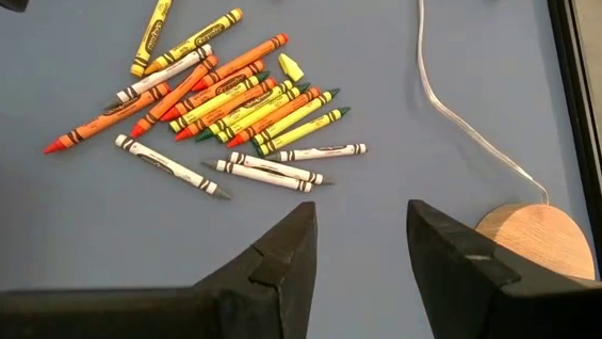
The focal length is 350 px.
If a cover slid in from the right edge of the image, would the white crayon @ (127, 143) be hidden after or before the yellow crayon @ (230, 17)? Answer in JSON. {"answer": "after"}
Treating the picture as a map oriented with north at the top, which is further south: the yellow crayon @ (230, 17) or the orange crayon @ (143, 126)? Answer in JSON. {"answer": "the orange crayon"}
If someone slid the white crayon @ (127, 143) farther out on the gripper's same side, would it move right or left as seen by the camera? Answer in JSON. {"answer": "left"}
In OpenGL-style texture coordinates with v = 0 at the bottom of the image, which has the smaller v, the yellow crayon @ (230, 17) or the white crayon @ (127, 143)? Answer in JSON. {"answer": "the white crayon"}
